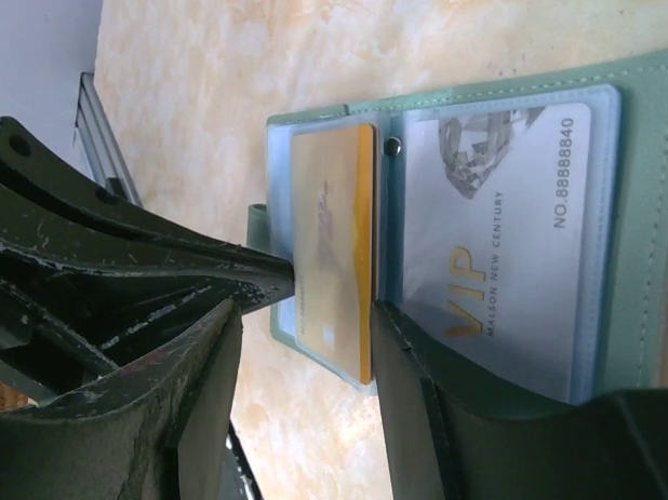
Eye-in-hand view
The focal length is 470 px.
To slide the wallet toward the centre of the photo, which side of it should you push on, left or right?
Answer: Right
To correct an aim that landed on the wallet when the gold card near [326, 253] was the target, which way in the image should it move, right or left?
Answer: Left
